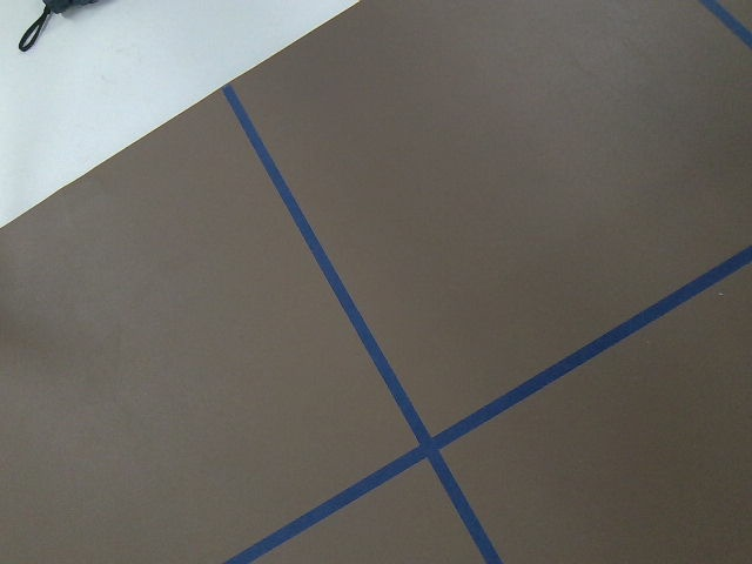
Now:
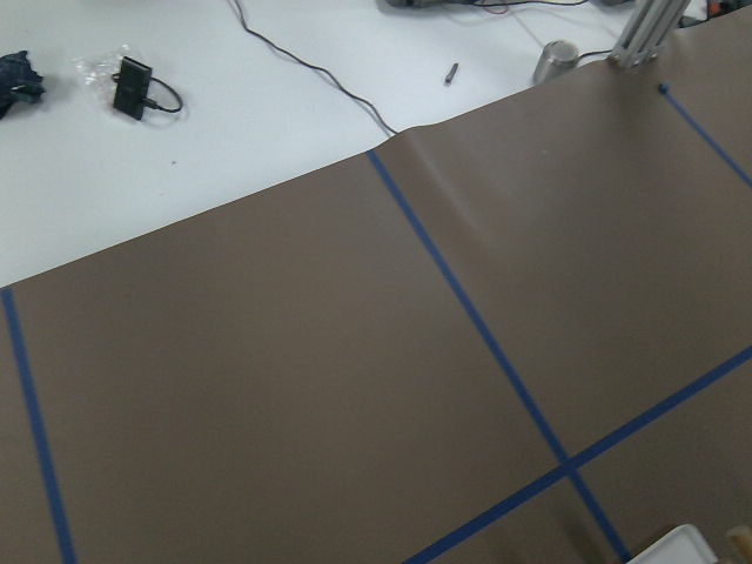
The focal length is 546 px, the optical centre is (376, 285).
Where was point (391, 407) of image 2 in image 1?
[645, 137]
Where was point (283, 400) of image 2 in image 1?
[520, 146]
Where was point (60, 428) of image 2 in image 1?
[305, 200]
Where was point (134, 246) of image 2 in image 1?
[335, 26]
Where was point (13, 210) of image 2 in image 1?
[205, 41]
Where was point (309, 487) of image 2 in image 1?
[564, 225]
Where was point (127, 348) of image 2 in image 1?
[350, 122]
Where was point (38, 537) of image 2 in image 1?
[308, 293]
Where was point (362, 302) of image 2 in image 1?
[591, 36]
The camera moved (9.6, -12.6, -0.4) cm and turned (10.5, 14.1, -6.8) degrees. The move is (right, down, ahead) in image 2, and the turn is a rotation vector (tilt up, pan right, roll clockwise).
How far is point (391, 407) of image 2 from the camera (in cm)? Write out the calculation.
Same point in image 1: (645, 137)
Lens distortion: small
Without the rotation = (645, 137) rotated by (-10.5, -14.1, 6.8) degrees = (497, 270)
Shift in y = 270 − 407 = -137 px
Pixels from centre = 270 − 285 = -15 px
Depth = (focal length × move down − pixels from centre × move ahead) / shift = (546 × (-12.6) − (-15) × (-0.4)) / (-137) = (-6879.6 − 6) / (-137) = -6885.6 / (-137) = 50.3 cm
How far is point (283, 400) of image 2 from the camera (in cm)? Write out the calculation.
Same point in image 1: (520, 146)
Lens distortion: small
Without the rotation = (520, 146) rotated by (-10.5, -14.1, 6.8) degrees = (389, 261)
Shift in y = 261 − 400 = -139 px
Pixels from centre = 261 − 285 = -24 px
Depth = (focal length × move down − pixels from centre × move ahead) / shift = (546 × (-12.6) − (-24) × (-0.4)) / (-139) = (-6879.6 − 9.6) / (-139) = -6889.2 / (-139) = 49.6 cm
